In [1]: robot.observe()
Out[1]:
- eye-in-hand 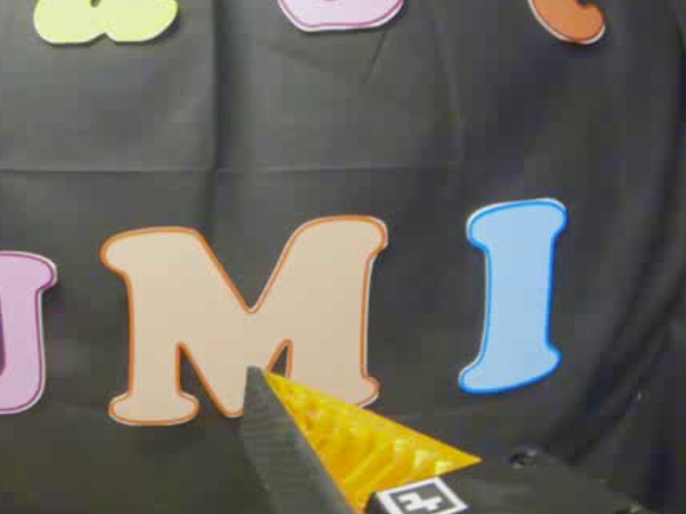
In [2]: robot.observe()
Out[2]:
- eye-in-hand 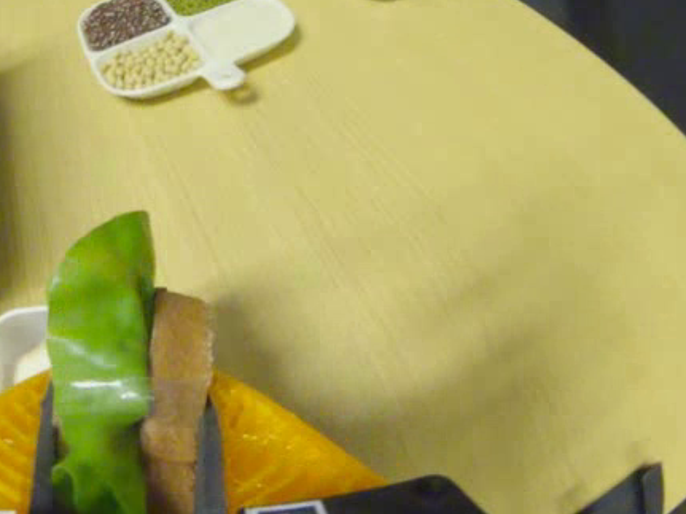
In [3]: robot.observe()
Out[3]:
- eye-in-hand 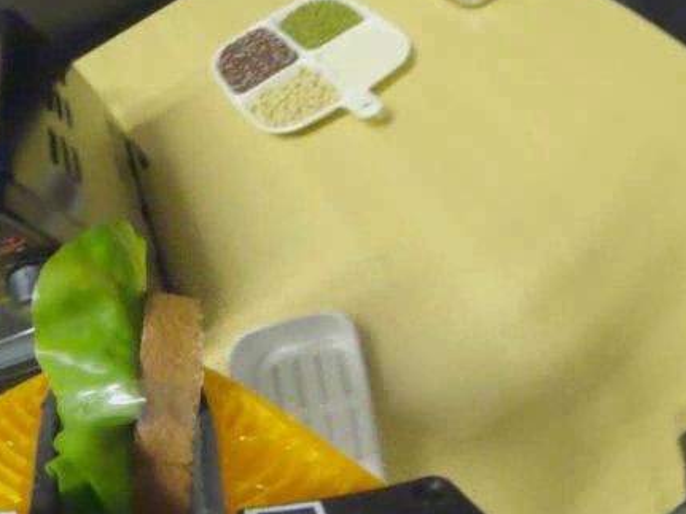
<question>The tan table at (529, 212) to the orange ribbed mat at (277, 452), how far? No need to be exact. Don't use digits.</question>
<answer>twenty-eight centimetres</answer>
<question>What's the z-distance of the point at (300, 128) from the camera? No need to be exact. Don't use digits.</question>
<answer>thirty-nine centimetres</answer>
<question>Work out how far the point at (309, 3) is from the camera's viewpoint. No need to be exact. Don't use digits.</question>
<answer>forty-five centimetres</answer>
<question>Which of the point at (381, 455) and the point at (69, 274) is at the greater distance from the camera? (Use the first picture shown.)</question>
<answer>the point at (69, 274)</answer>
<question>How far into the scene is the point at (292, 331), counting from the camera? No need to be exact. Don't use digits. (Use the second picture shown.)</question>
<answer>twenty-five centimetres</answer>
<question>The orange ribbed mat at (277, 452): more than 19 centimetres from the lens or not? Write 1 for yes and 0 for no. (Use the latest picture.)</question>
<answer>0</answer>
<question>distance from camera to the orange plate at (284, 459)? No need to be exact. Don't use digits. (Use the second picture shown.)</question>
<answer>ten centimetres</answer>
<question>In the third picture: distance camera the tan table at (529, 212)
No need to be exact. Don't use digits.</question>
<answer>thirty-four centimetres</answer>
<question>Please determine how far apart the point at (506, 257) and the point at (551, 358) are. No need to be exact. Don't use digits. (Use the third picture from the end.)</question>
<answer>twenty centimetres</answer>
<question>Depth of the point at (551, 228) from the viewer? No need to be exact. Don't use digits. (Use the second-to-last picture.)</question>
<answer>thirty centimetres</answer>
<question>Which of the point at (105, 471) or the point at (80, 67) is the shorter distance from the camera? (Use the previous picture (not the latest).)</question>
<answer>the point at (105, 471)</answer>
